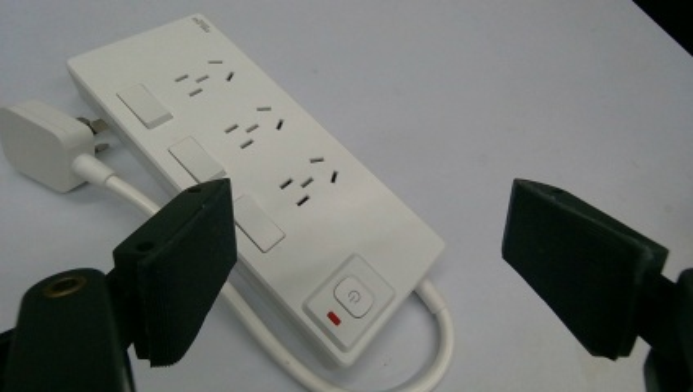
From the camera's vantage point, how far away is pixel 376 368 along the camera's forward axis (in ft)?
0.583

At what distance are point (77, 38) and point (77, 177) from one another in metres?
0.114

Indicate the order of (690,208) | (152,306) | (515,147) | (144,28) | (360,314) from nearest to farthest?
(152,306), (360,314), (144,28), (515,147), (690,208)

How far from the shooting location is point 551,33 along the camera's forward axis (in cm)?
37.4

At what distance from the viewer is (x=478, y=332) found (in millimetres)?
197

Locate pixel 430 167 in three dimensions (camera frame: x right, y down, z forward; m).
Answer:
(0.058, -0.020, 0.244)

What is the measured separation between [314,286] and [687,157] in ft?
1.258

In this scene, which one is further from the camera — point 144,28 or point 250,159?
point 144,28

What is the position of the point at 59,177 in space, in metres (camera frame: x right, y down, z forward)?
(-0.137, -0.009, 0.168)

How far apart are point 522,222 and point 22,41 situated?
29.0 cm

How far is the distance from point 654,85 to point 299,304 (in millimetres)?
448

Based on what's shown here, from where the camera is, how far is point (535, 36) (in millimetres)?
361

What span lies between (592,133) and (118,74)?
0.362 meters

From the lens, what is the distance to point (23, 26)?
219 millimetres

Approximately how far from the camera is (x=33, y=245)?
165 mm

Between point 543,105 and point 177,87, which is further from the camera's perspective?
point 543,105

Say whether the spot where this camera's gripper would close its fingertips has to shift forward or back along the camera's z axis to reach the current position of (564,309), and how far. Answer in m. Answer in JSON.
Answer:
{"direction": "back", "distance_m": 0.025}

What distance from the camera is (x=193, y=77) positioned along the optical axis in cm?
20.3

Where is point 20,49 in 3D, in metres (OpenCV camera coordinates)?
(-0.195, -0.088, 0.211)

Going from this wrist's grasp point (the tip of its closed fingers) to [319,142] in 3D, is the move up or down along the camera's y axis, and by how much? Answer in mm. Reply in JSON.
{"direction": "up", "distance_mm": 32}

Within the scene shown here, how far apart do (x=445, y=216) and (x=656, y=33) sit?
443 millimetres

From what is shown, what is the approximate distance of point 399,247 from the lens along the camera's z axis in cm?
18.3

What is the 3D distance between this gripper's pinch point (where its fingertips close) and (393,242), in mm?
77

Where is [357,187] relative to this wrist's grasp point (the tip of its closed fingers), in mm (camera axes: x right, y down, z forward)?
(-4, -7, 83)

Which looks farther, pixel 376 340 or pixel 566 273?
pixel 376 340

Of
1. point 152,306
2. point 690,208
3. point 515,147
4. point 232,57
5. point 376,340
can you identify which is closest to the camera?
point 152,306

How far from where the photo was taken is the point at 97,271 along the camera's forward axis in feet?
0.222
